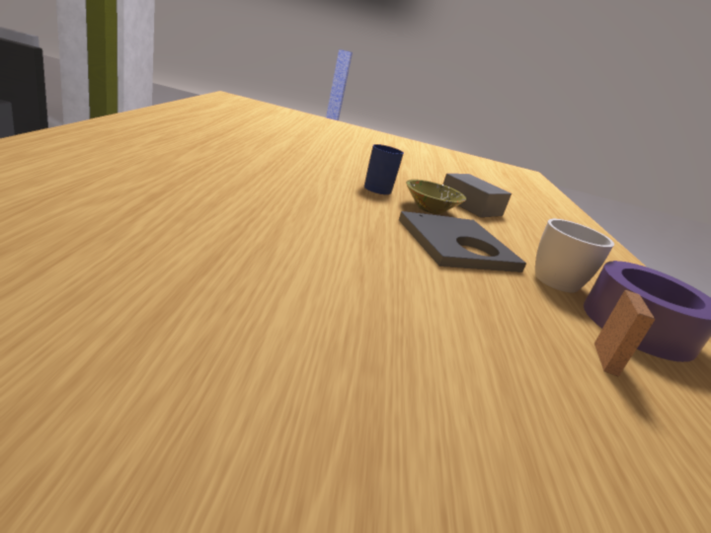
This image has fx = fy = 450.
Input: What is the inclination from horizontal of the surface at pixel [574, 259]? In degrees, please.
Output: 86 deg.
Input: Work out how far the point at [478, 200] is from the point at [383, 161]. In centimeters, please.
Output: 16 cm.
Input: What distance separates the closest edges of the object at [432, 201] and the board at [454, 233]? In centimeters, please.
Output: 2 cm.
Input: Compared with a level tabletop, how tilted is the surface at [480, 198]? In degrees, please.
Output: 90 deg.
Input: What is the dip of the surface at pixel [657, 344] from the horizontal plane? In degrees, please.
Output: 90 deg.
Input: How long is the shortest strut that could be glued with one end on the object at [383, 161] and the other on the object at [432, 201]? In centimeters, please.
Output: 2 cm.
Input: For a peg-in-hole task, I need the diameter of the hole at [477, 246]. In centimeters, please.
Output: 5 cm.
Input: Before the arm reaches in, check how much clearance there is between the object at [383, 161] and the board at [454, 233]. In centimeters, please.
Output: 10 cm.
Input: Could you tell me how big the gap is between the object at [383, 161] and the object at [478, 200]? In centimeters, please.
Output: 9 cm.
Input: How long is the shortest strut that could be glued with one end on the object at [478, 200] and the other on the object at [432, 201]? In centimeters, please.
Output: 3 cm.
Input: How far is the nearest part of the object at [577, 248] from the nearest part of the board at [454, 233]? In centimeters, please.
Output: 1 cm.
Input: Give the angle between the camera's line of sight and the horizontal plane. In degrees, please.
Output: 26 deg.
